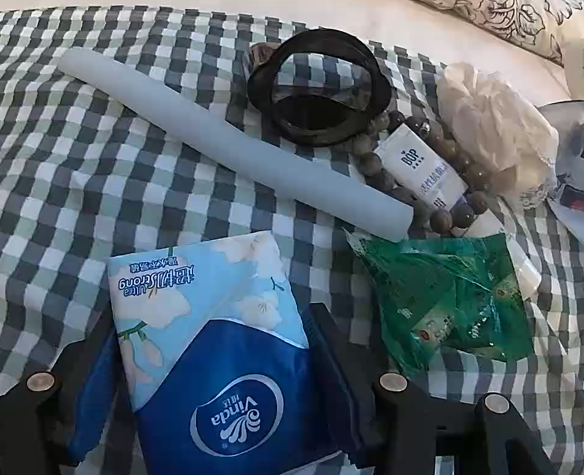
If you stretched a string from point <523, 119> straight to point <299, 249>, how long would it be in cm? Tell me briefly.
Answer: approx 14.5 cm
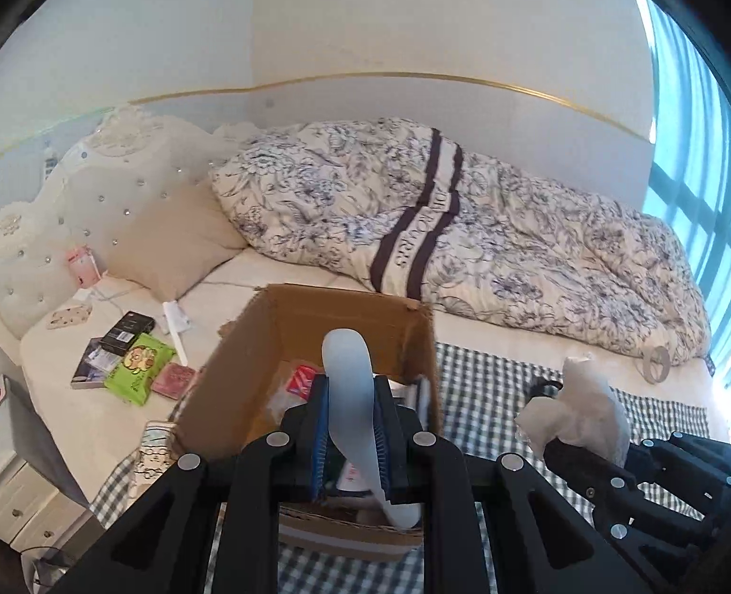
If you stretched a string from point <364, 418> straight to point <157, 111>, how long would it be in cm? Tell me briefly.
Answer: approx 138.3 cm
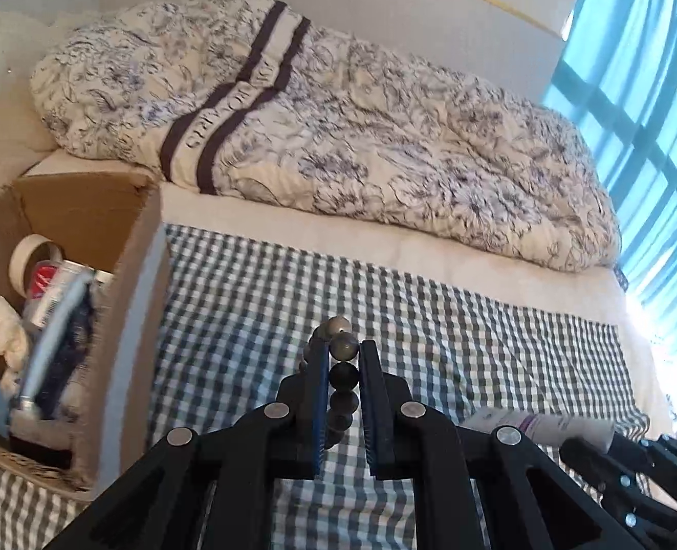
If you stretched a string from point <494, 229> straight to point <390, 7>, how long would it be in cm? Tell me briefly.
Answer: approx 92.4 cm
